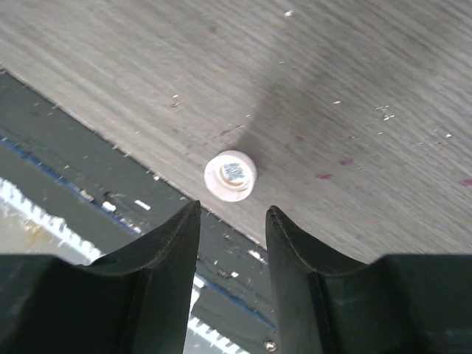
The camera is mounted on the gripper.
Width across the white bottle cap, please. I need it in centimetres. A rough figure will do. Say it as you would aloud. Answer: Three centimetres
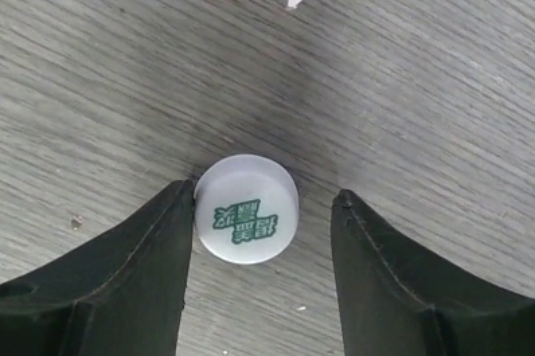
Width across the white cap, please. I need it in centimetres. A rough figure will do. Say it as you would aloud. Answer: Three centimetres
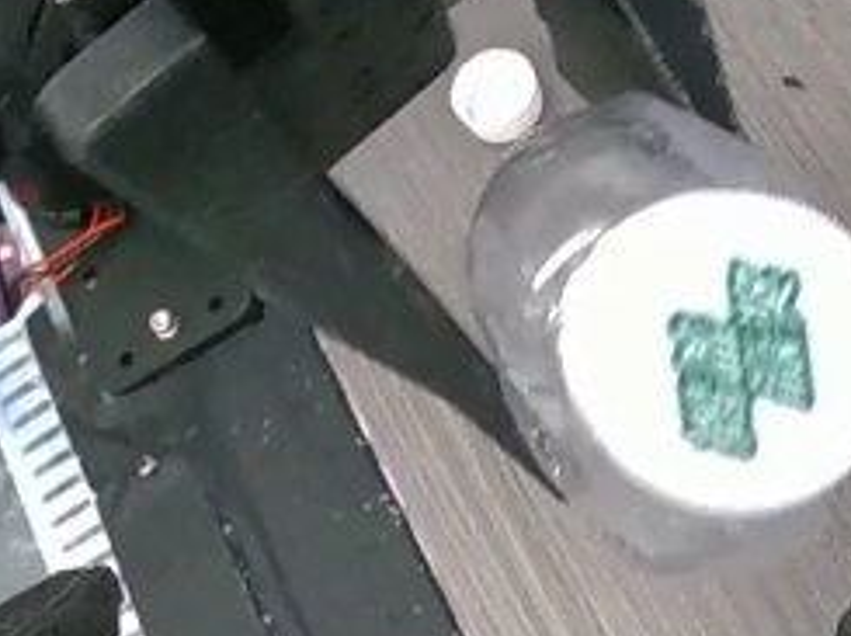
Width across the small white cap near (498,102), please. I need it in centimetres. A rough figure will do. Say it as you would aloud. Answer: Three centimetres
